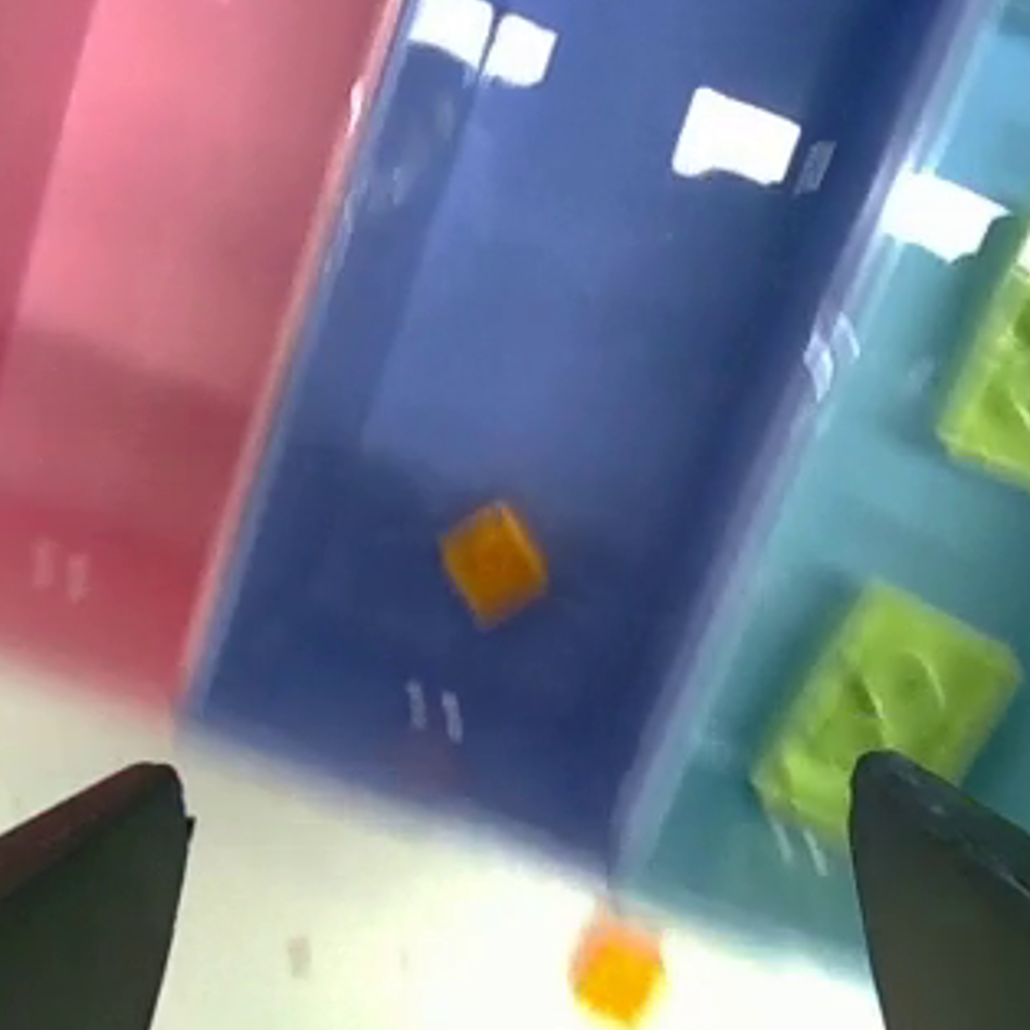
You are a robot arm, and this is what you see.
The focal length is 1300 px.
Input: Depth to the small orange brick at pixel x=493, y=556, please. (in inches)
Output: 10.1
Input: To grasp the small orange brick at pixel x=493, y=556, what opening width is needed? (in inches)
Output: 0.7
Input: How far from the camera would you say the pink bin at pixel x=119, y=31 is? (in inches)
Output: 9.6
